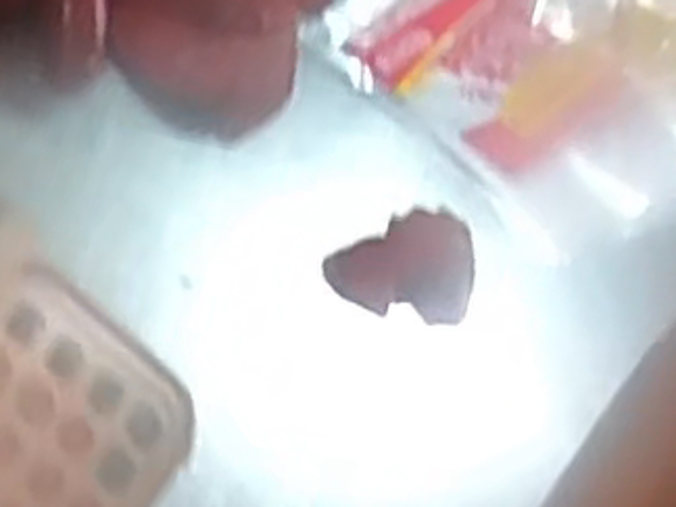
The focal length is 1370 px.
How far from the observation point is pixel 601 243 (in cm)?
62.9

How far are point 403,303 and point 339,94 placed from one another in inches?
5.19

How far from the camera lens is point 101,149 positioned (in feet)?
2.075

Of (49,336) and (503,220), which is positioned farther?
(503,220)

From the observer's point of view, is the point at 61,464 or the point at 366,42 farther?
the point at 366,42

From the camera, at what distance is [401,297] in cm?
58.2

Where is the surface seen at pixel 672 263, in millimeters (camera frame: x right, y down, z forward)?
(153, 5, 630)

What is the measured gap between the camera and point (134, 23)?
673 millimetres

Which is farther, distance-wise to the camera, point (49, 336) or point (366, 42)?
point (366, 42)

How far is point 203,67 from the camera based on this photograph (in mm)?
667

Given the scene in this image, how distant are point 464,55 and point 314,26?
77 mm

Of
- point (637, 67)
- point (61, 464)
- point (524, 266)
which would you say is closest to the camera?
point (61, 464)

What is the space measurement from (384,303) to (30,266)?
169 millimetres

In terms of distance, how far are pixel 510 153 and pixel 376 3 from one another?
0.118 meters

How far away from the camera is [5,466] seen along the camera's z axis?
44.1 cm

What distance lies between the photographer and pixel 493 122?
2.193 feet

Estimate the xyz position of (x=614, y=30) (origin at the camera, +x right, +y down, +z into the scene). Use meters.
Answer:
(0.142, -0.114, 0.712)

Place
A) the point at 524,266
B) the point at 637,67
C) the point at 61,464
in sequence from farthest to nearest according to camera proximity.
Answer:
the point at 637,67 > the point at 524,266 > the point at 61,464

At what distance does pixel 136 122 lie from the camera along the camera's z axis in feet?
2.138

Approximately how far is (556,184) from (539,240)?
0.033 m

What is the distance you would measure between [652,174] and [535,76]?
83 millimetres

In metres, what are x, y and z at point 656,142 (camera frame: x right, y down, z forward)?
(0.152, -0.053, 0.660)

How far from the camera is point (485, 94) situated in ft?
2.236
